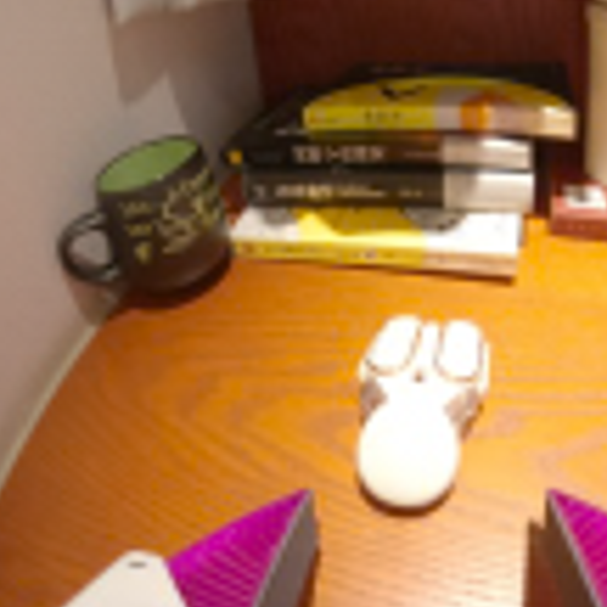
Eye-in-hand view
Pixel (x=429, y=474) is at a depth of 19 cm.
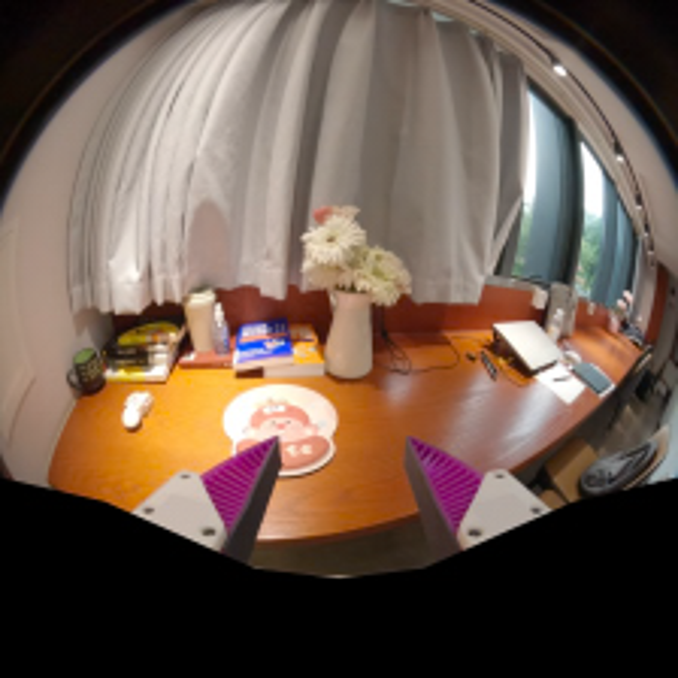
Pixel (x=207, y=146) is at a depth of 39 cm.
